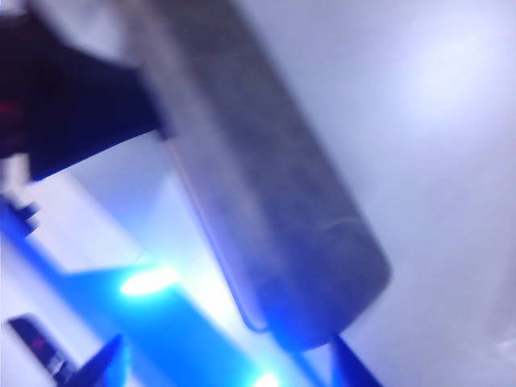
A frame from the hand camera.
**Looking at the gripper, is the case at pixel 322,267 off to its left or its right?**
right

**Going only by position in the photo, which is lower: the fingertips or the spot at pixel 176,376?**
the spot at pixel 176,376

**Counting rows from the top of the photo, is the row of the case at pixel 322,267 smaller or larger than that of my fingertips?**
smaller

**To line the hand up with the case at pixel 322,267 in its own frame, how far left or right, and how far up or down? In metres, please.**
0.03 m right, 0.03 m down

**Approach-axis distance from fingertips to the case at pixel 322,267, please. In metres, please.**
approx. 0.06 m

